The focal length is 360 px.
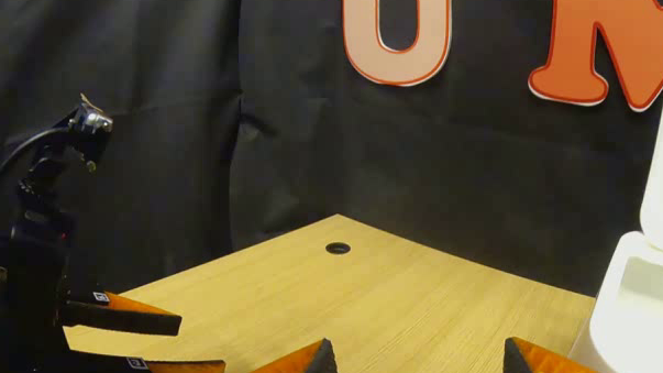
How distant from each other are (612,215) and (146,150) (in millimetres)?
943

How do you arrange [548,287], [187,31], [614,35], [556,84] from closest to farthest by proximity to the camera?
[614,35] < [556,84] < [548,287] < [187,31]

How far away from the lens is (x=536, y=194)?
0.477m

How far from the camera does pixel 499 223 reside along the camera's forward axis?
0.550 m

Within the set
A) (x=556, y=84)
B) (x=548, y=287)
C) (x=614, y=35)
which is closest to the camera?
(x=614, y=35)

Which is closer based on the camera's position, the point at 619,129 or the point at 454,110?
the point at 619,129

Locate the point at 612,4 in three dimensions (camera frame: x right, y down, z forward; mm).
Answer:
(333, -274, 279)

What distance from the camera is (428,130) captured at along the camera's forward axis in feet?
1.953

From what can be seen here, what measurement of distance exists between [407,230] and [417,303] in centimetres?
21.1

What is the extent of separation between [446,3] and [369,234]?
572 millimetres

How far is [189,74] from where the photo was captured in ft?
2.522

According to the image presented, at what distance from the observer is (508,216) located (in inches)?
20.91

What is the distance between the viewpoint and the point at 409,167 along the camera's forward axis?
65.8cm

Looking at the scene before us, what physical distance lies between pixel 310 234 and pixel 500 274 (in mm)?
433

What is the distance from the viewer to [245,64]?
2.705 feet

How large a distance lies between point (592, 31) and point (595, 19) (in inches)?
0.83

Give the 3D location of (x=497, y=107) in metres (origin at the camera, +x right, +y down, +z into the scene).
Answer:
(0.249, -0.141, 0.482)

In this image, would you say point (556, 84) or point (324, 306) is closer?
point (556, 84)

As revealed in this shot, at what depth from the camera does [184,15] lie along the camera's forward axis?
685 millimetres

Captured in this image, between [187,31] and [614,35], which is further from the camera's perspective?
[187,31]

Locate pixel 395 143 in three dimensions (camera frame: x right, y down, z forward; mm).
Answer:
(121, -94, 662)

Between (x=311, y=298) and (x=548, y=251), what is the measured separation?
0.416 m

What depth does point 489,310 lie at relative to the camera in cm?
50.1
